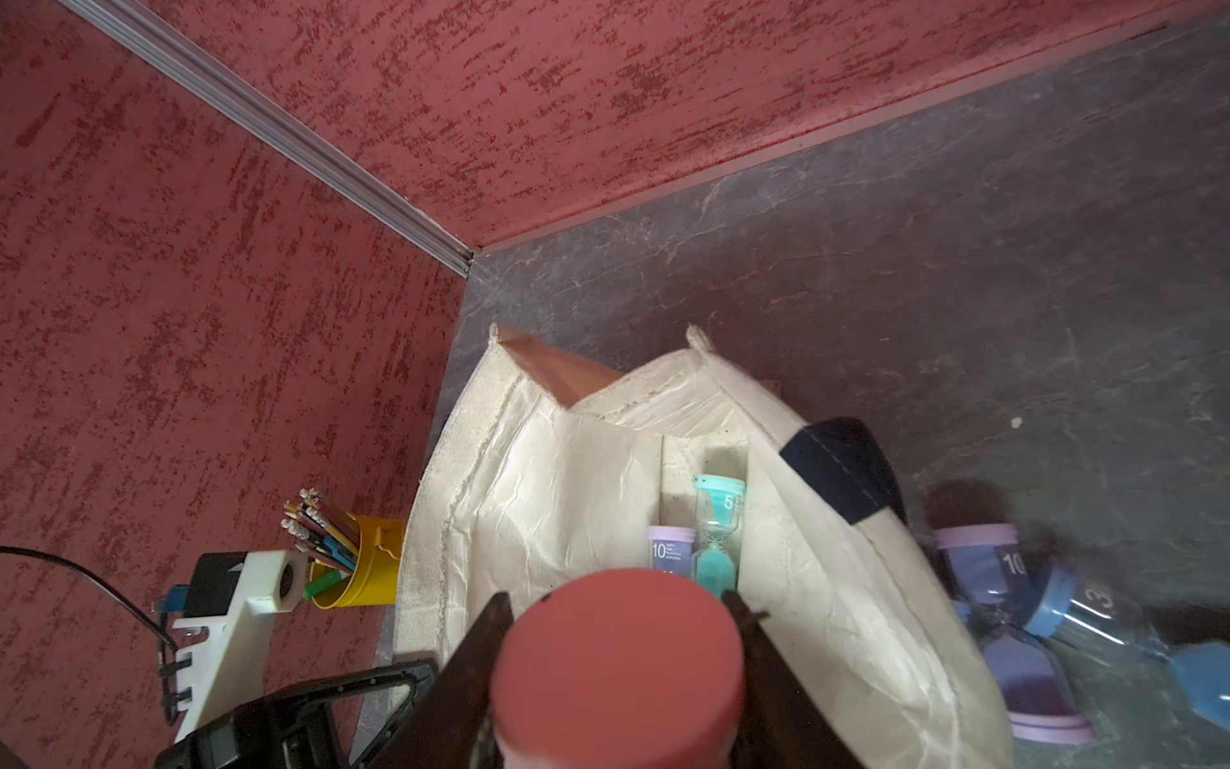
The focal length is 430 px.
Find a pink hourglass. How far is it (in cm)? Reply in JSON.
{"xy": [619, 673], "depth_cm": 6.9}
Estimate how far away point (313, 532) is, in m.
0.432
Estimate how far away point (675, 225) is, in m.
0.521
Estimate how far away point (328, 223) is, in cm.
61.0
